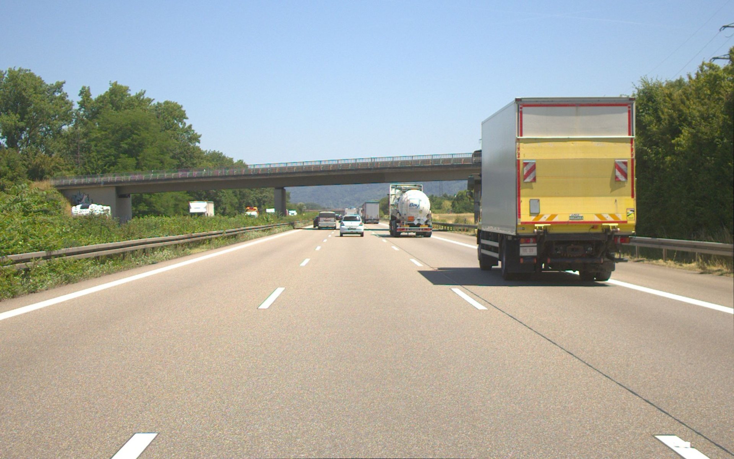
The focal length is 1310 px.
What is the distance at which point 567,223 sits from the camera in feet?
86.8

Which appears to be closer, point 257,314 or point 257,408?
point 257,408

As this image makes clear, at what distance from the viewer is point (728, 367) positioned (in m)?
13.1

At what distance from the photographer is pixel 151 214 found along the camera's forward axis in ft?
168

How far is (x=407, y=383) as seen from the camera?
11.7m

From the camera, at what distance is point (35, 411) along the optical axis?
9.94 meters

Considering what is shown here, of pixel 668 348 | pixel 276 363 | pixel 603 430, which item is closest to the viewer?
pixel 603 430

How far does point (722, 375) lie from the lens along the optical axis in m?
12.4

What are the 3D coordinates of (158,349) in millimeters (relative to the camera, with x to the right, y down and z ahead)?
(-2280, 1368, 14482)

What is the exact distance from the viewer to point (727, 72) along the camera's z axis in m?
45.8

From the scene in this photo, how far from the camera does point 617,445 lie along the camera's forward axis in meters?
8.57

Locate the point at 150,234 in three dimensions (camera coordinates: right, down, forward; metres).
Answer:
(-6.75, 0.30, 41.41)

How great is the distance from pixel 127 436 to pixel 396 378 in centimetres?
371

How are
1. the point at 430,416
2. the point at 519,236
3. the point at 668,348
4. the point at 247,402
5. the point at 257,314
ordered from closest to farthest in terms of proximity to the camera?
the point at 430,416
the point at 247,402
the point at 668,348
the point at 257,314
the point at 519,236

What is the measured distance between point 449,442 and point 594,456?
1013 millimetres

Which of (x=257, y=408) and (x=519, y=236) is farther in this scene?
(x=519, y=236)

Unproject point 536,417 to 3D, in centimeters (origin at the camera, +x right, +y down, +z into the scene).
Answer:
(128, 143, 976)

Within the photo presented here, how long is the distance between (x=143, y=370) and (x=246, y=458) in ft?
15.4

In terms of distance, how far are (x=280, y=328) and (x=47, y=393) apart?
6.24 meters

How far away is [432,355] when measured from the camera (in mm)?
14088

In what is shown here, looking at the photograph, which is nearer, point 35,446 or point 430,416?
point 35,446

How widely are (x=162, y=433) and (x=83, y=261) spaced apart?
1959cm

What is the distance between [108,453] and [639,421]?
3.86 m
